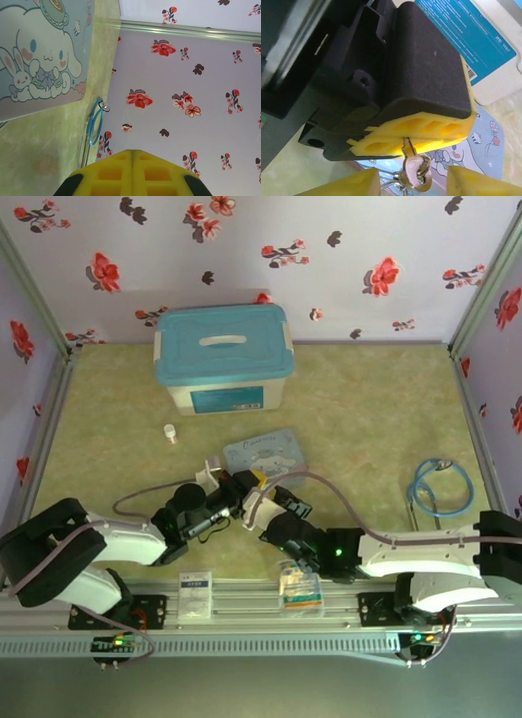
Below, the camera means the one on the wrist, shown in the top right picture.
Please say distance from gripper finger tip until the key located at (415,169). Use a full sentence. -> The key located at (415,169) is located 5 millimeters from the end effector's fingertips.
